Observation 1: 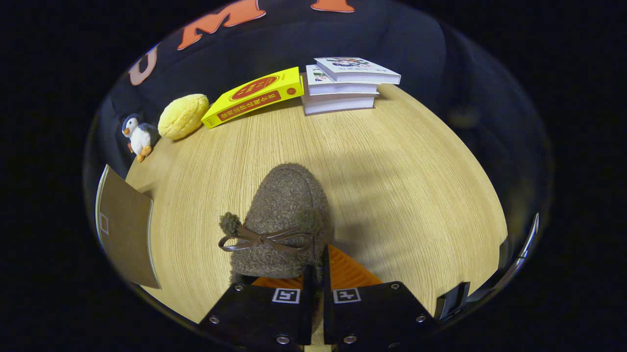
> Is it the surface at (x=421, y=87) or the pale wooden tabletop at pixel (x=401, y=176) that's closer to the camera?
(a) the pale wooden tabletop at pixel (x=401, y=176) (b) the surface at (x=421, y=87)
(a)
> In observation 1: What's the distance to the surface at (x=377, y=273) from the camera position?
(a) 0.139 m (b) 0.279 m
(a)
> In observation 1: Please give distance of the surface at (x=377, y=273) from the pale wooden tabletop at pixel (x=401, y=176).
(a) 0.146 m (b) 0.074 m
(a)
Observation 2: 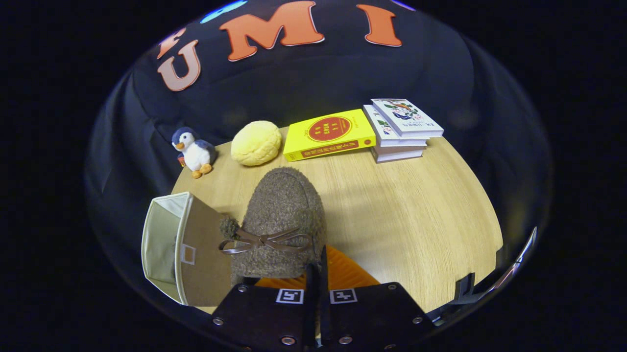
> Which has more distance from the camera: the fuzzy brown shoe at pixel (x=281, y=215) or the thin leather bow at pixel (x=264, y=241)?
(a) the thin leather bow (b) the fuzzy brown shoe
(b)
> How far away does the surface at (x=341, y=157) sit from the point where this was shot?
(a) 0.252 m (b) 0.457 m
(b)
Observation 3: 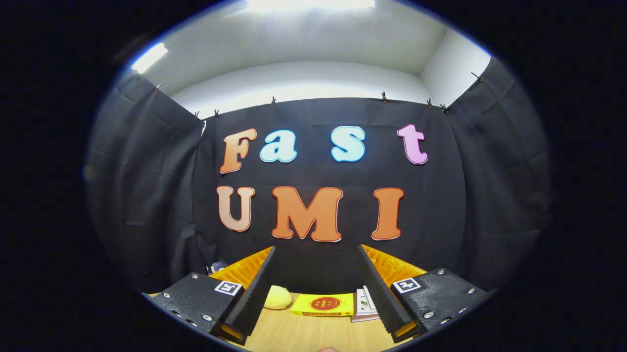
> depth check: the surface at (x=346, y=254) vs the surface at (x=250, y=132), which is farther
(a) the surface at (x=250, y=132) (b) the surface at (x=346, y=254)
(a)
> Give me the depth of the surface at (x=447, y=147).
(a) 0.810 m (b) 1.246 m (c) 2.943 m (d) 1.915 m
(a)
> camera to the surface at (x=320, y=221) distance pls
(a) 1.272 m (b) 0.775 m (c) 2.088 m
(b)
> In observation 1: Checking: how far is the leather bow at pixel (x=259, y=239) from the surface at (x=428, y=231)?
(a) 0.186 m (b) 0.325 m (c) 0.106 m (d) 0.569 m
(a)
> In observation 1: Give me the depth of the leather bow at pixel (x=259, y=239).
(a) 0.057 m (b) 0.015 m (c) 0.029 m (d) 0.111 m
(d)
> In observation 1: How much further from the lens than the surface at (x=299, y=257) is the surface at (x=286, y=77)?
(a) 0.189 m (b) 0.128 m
(a)
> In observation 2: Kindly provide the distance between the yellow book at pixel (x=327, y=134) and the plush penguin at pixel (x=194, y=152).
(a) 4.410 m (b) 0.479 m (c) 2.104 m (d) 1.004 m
(b)
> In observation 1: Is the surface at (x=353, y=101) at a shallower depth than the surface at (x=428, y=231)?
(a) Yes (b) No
(b)
